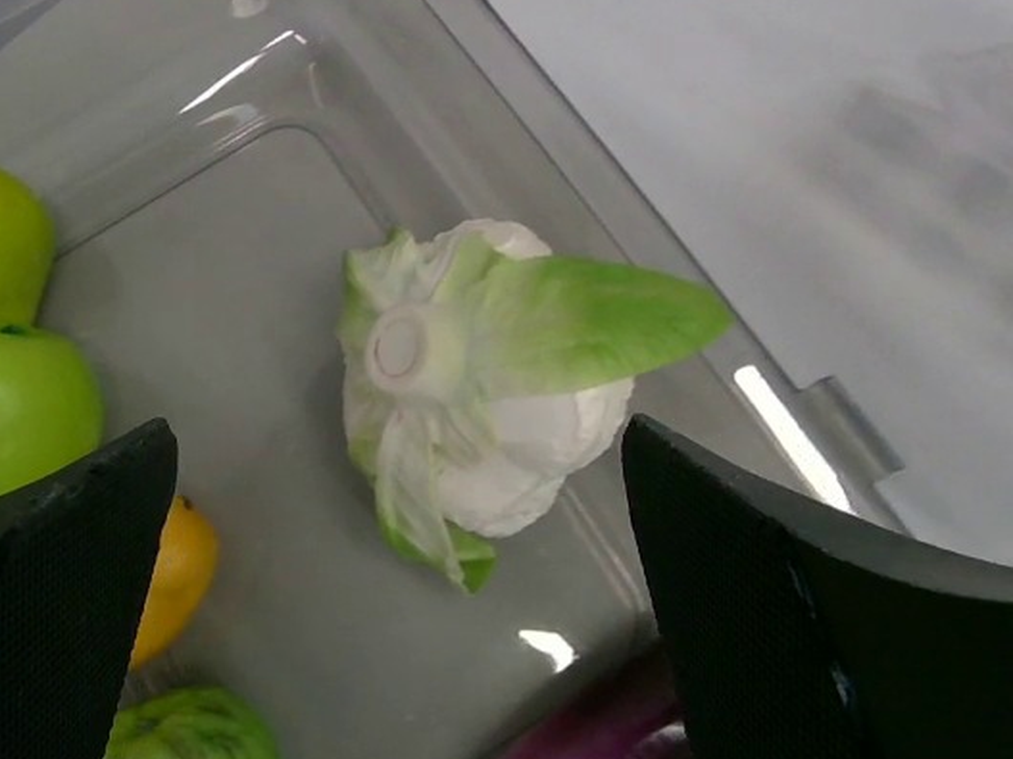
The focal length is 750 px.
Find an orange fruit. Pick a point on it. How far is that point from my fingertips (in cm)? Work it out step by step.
Where the fingertips would meet: at (391, 424), depth ≈ 14.9 cm
Orange fruit: at (173, 573), depth ≈ 26.8 cm
Forward = object depth − fingertip depth = 26.8 − 14.9 = 11.9 cm
Right of the fingertips ≈ -8.0 cm
Down from the fingertips ≈ 6.9 cm
Straight-line distance = √(forward² + right² + down²) = √(11.9² + (-8.0)² + 6.9²) = 15.9 cm
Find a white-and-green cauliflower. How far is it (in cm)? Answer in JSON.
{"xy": [485, 362], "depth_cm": 24.4}
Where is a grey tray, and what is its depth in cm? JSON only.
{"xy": [418, 35], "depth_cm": 31.1}
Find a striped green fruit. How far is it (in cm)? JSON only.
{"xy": [183, 750], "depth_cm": 24.2}
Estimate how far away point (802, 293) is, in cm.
33.3
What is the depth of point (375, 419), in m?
0.272
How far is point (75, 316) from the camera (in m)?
0.349
